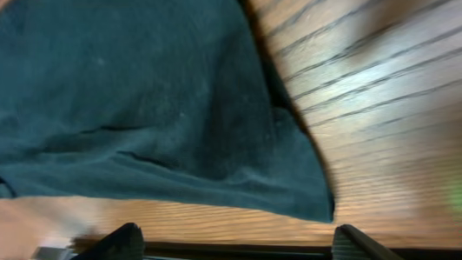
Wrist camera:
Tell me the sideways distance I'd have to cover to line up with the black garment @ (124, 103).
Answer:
Left: 6.3 centimeters.
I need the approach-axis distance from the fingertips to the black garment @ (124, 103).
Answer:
Approximately 7.8 centimeters.
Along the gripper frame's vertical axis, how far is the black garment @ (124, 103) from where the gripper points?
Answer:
Up: 2.2 centimeters.
